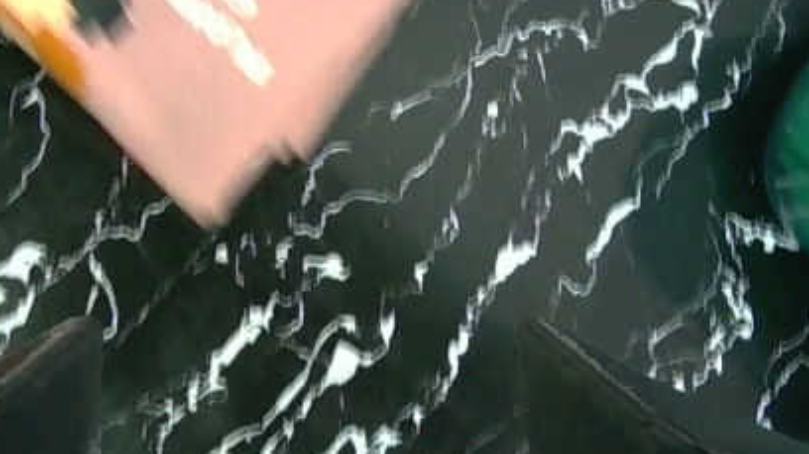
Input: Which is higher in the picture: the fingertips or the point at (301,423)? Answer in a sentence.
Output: In the picture, the fingertips appear higher than the point at (301,423).
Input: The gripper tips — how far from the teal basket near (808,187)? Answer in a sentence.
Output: From the fingertips, the distance to the teal basket comes to 39.0 cm.
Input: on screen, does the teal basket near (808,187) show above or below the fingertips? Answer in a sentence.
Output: In the camera image, the teal basket near (808,187) is above the fingertips.
